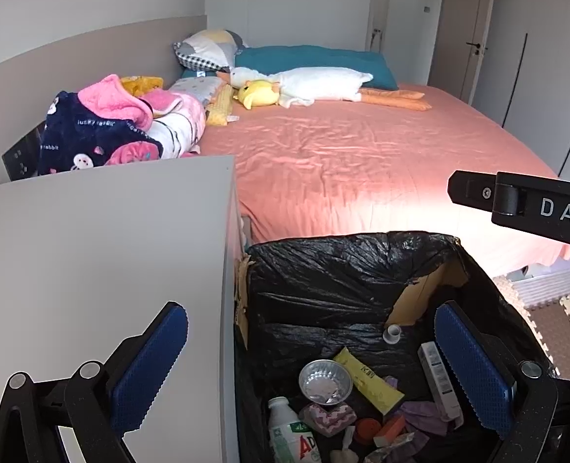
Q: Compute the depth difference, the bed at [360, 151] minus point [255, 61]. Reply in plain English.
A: Looks like -55.3cm.
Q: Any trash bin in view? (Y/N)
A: Y.
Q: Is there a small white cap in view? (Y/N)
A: Y.
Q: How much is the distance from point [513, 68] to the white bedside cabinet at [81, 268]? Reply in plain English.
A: approx 280.2cm
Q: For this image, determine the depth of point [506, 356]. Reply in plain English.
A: Somewhere near 6.4cm.
